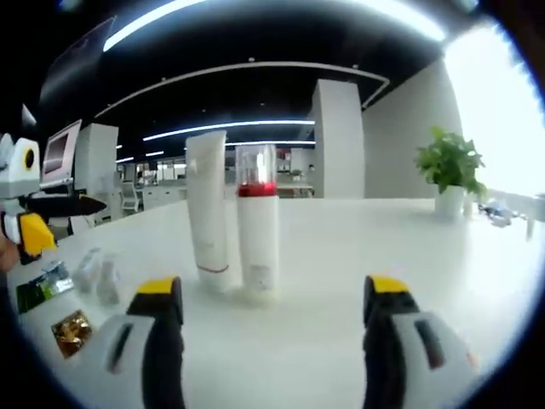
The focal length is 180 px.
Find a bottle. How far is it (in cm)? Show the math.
Position in the image: (257, 234)
Opposite edges: (238, 223), (278, 222)
Size in pixels = √((278 − 238)² + (223 − 222)²) = 40 px
True size ≈ 3.8 cm
Depth = focal length × true size / size in pixels = 180 × 3.8 / 40 = 17.1 cm
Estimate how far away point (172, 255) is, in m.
0.285
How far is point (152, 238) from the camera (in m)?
0.364
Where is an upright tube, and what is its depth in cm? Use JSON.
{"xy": [207, 209], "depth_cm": 17.4}
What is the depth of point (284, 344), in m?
0.116
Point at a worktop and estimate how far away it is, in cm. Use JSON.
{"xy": [341, 256], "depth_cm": 28.7}
